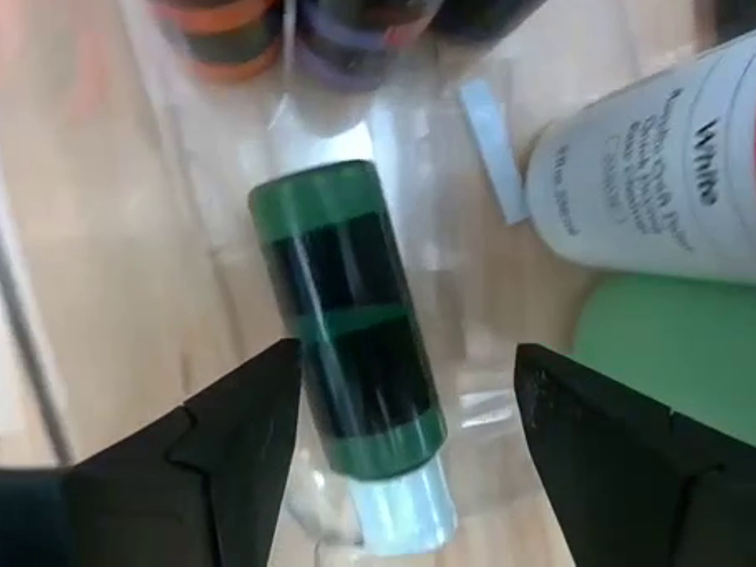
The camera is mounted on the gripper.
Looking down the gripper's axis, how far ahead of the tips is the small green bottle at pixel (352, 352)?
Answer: 0.006 metres.
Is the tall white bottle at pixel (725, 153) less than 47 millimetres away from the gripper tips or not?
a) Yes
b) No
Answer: b
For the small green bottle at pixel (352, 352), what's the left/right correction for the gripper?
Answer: 0.012 metres to the left.
